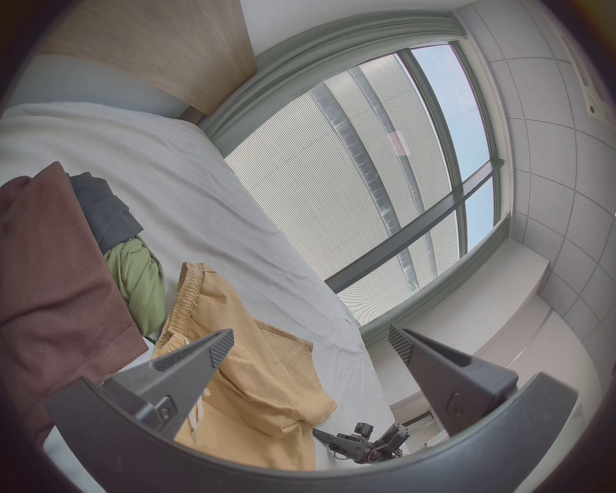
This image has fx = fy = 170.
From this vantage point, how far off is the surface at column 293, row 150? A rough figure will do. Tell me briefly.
The depth of the surface at column 293, row 150 is 1.01m.
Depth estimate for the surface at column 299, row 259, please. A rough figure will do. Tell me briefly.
The distance between the lens and the surface at column 299, row 259 is 1.08m.
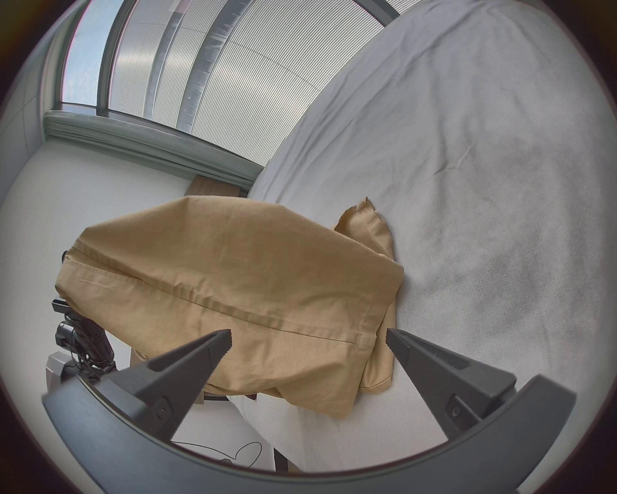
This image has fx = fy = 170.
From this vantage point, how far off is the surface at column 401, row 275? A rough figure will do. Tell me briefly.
The depth of the surface at column 401, row 275 is 0.17m.
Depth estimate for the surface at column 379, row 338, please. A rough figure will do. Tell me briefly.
The distance between the lens and the surface at column 379, row 338 is 0.17m.
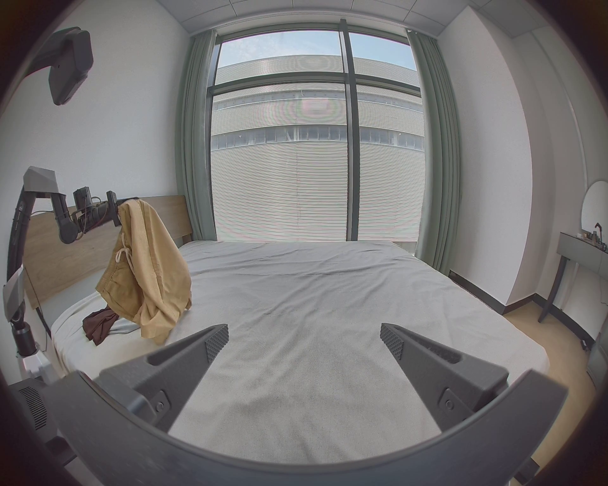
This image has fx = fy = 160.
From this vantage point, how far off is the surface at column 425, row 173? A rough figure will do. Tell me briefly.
The depth of the surface at column 425, row 173 is 1.24m.
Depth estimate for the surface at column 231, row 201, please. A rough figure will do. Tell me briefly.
The distance between the lens and the surface at column 231, row 201 is 1.54m.
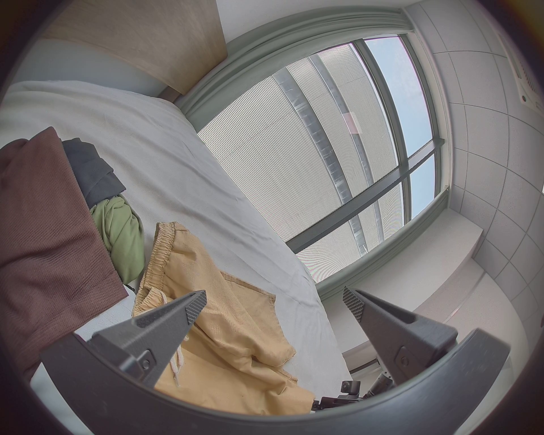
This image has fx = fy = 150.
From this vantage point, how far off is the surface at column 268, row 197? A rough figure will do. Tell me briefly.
The depth of the surface at column 268, row 197 is 1.28m.
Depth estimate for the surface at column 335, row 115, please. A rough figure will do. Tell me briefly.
The distance between the lens and the surface at column 335, row 115 is 1.03m.
